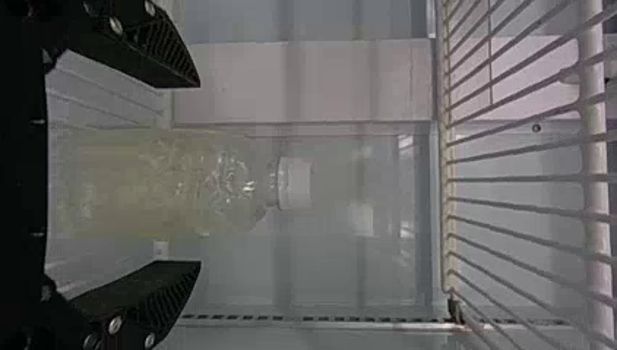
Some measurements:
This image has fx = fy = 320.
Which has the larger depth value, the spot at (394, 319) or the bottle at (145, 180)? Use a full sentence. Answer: Seen from the camera, of the spot at (394, 319) and the bottle at (145, 180) the further one is the spot at (394, 319).
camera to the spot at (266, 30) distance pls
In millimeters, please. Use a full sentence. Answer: In this image, the depth of the spot at (266, 30) is roughly 338 mm.
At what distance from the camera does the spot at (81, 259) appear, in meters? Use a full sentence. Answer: Along the camera's viewing axis, the spot at (81, 259) is 0.230 m out.
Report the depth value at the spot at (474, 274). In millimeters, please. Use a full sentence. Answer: From the lens, the spot at (474, 274) is about 317 mm away.
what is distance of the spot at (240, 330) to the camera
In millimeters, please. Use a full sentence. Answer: The depth of the spot at (240, 330) is 279 mm.
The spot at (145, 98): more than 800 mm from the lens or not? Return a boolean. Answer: False
